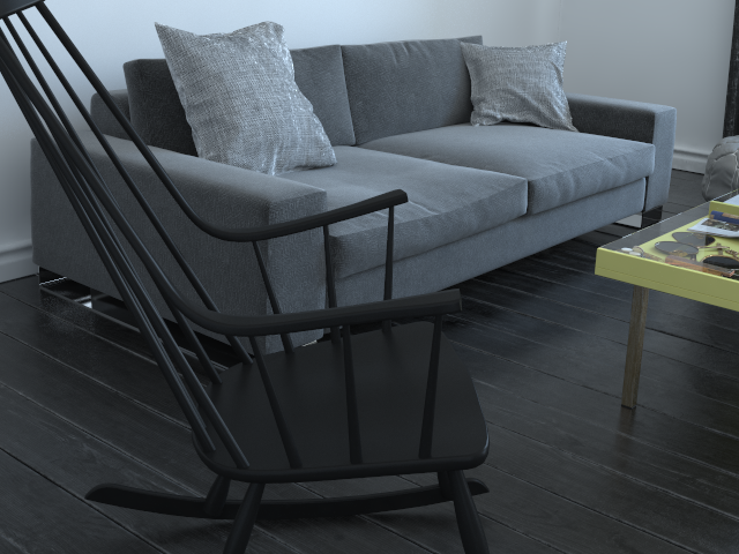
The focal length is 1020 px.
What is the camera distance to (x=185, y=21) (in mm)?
3522

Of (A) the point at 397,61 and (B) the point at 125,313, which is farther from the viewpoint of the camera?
(A) the point at 397,61

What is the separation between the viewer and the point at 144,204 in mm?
1722

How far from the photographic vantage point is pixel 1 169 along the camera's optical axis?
3.11 metres

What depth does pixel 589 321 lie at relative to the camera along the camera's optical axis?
3.13 m

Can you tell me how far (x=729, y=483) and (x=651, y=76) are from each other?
3.46m

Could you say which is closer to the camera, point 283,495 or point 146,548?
point 146,548

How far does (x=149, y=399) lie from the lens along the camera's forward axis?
8.10ft

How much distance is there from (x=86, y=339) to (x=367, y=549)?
3.94 feet

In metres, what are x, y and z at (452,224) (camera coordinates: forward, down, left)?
(2.98, -0.16, -0.24)

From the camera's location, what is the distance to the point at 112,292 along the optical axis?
9.45 feet

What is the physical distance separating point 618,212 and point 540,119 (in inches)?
20.9

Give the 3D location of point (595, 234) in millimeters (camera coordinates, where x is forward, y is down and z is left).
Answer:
(4056, -170, -889)

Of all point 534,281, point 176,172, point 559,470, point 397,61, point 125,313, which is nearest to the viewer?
point 559,470

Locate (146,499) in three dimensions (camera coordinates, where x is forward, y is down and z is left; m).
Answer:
(1.93, 0.41, 0.42)

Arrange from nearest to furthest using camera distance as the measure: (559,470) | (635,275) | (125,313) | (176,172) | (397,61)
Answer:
(559,470)
(635,275)
(176,172)
(125,313)
(397,61)

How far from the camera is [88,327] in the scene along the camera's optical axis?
2882 mm

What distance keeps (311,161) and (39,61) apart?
914 mm

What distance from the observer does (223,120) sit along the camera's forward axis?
9.49 feet

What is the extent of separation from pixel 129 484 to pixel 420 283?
3.80 feet

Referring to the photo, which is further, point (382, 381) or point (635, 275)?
point (635, 275)

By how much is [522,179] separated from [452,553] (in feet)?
5.24

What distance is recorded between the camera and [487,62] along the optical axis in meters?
4.16
